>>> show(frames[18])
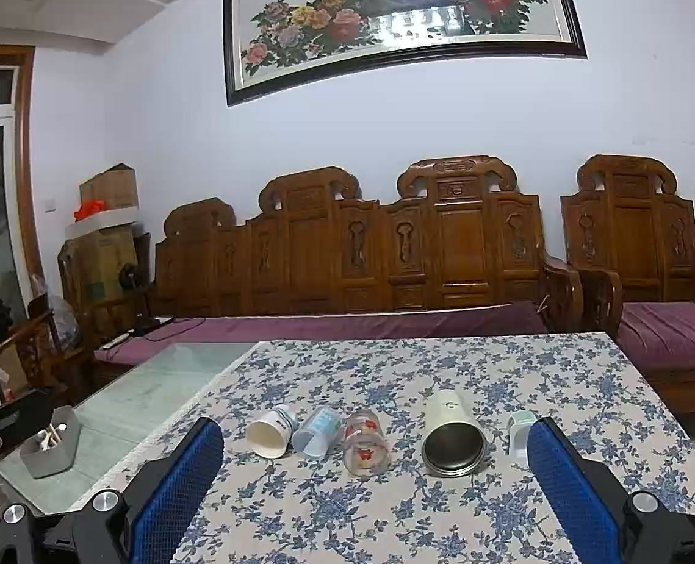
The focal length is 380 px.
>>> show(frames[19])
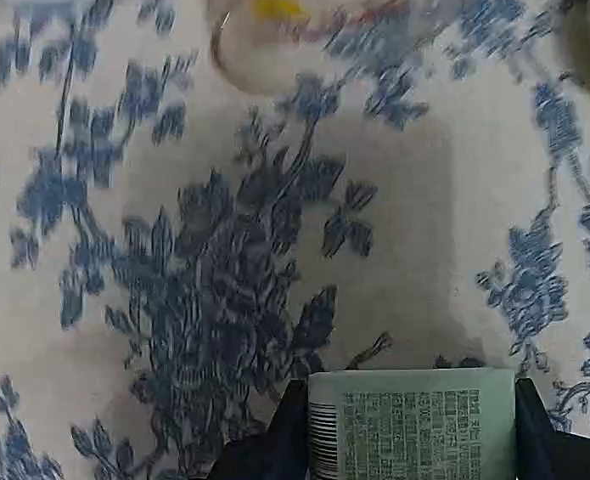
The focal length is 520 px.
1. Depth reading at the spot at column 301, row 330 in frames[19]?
~144 mm.
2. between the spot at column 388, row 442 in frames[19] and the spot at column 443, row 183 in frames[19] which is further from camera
The spot at column 443, row 183 in frames[19].
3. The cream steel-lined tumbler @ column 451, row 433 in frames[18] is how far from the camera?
~477 mm.
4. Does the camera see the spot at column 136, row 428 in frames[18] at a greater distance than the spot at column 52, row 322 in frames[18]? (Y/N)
N.
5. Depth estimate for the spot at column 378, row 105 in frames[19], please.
~153 mm.
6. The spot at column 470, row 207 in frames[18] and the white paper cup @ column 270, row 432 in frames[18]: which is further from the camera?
The spot at column 470, row 207 in frames[18].
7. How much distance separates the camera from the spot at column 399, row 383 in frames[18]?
~749 mm.
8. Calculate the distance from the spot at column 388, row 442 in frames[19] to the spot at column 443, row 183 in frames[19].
~85 mm.
